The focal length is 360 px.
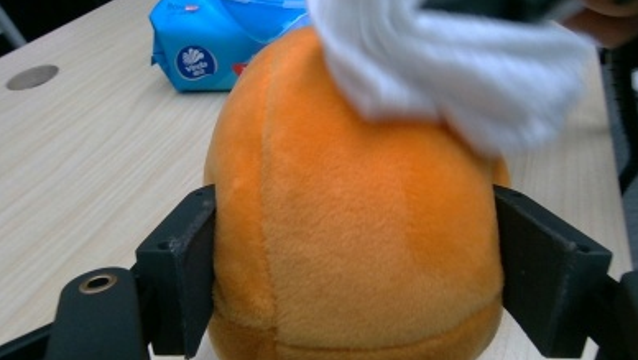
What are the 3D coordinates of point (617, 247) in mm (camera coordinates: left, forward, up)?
(-156, 184, -35)

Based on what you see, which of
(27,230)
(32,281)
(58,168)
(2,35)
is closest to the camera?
(32,281)

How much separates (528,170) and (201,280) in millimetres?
221

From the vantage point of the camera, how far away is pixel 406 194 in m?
0.07

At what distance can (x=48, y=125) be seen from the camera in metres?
0.31

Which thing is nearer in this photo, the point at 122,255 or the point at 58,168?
the point at 122,255

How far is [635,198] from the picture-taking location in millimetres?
1003

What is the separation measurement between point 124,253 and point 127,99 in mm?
175

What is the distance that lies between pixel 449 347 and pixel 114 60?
428 millimetres

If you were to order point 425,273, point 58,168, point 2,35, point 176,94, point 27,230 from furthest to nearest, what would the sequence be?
point 2,35, point 176,94, point 58,168, point 27,230, point 425,273

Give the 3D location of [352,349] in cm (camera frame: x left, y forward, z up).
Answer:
(-0.6, 6.4, -3.1)

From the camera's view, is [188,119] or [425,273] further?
[188,119]

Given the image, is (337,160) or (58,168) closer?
(337,160)

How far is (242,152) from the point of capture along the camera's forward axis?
7.7cm

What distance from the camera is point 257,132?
2.97 inches

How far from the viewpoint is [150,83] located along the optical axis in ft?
1.11

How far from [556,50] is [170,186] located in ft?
0.76

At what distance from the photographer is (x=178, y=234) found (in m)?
0.07

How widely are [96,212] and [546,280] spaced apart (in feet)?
0.82

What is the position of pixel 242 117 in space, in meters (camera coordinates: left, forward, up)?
(0.017, 0.079, 0.014)

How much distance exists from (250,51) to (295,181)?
0.782ft

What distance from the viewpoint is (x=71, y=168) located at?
10.44 inches

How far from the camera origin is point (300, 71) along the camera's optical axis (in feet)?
0.25
